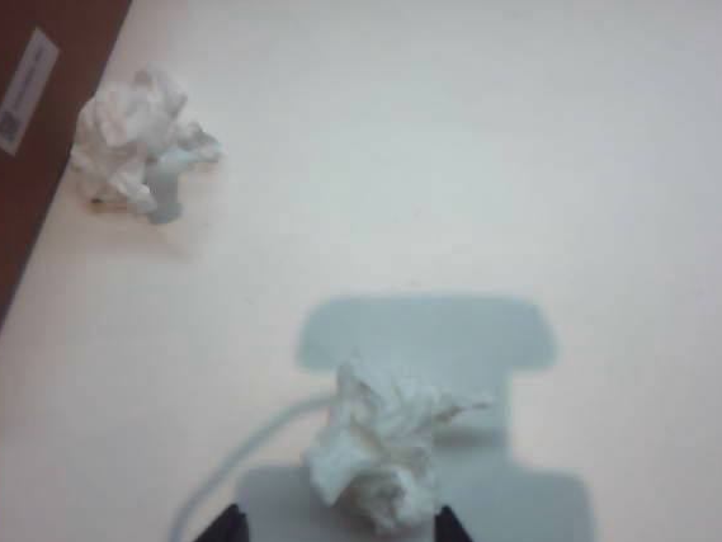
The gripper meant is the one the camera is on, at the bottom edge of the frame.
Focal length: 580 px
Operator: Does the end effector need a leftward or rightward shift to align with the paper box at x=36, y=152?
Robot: Left.
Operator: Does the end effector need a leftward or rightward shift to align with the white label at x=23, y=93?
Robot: Left.
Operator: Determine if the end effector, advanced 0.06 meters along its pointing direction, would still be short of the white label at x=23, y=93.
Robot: Yes.
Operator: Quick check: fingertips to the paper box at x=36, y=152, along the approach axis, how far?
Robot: 13.7 centimeters.
